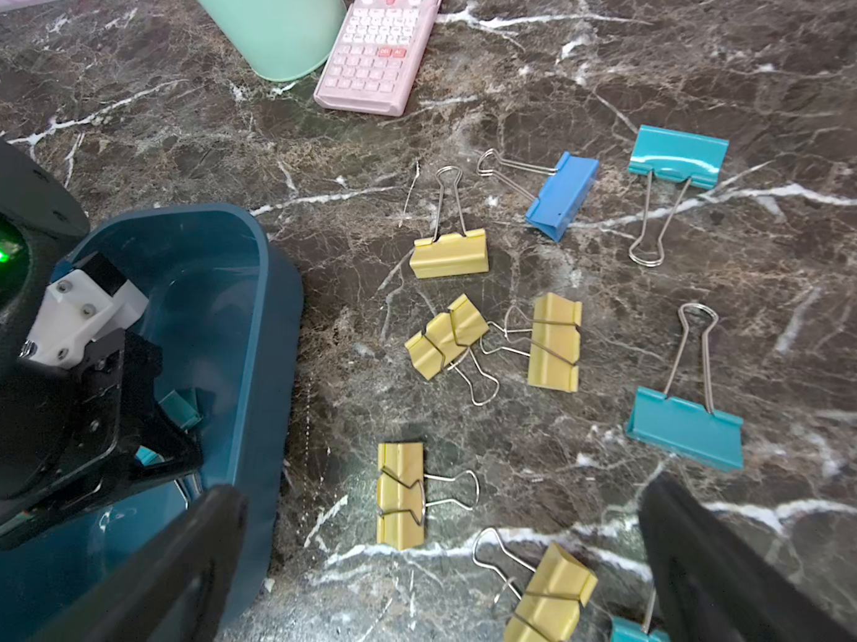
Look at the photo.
1. If the teal binder clip at (x=698, y=432) is struck on the side facing away from the yellow binder clip at (x=451, y=254), which way does it get knocked from the camera's view, left or right?
left
2. Would moving the gripper leftward in the image take it from the pink calculator at (x=376, y=53) toward the teal binder clip at (x=698, y=432)?
no
3. Which direction, right or left as seen by the camera, moves the pink calculator at (x=376, y=53) horizontally farther from the blue clip at (x=558, y=202)?
left
4. If a gradient fades the image to black at its bottom edge, which of the blue clip at (x=558, y=202) or the teal binder clip at (x=698, y=432) would be dimmed more?
the teal binder clip
